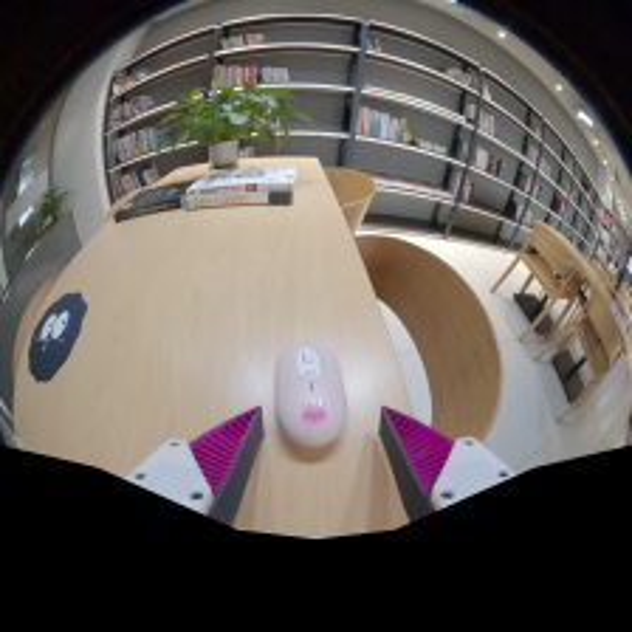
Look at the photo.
<question>The mouse near (x=311, y=393) — how wide is it in reality? Give it in cm.</question>
<answer>5.5 centimeters</answer>
<question>the depth at the potted plant near (x=218, y=119)? Give it in cm.</question>
<answer>46.3 centimeters</answer>
